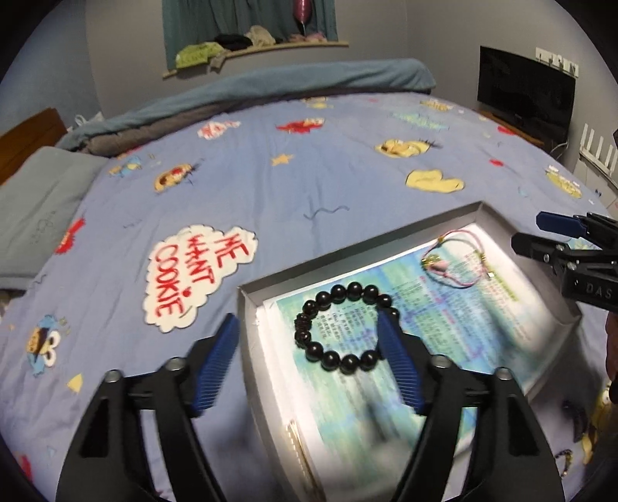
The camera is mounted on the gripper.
**Give the 3D distance separating the grey tray near (247, 304) and the printed paper sheet near (444, 317). Answer in inches. Return JSON.**
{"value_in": 6.9}

**Let me know the depth of the grey tray near (247, 304). Answer in inches. Return JSON.**
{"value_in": 7.8}

**Estimate the camera's range to the printed paper sheet near (444, 317). Answer in inches. Return JSON.**
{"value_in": 7.2}

**Depth-wise, pixel (185, 377) or the blue cartoon bedspread near (309, 185): which comes first? Return JSON.**
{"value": "pixel (185, 377)"}

